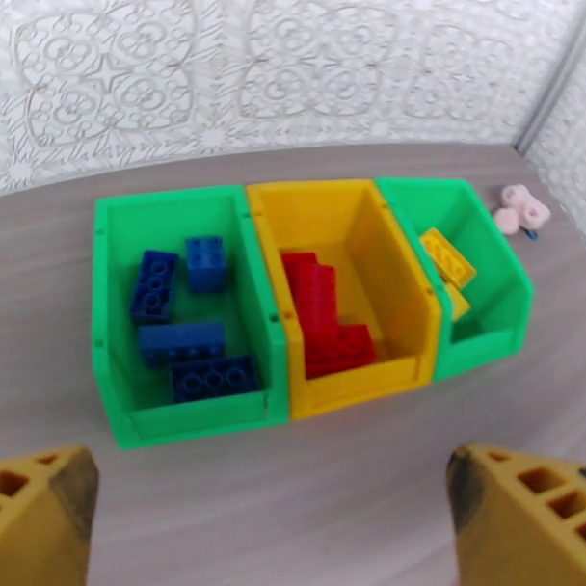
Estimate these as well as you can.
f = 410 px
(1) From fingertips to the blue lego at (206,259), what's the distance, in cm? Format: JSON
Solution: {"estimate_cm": 24}
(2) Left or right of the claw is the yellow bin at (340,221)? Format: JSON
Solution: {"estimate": "right"}
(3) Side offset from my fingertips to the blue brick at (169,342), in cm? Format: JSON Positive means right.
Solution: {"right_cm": -7}
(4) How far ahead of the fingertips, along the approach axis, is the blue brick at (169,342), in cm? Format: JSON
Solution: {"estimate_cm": 17}
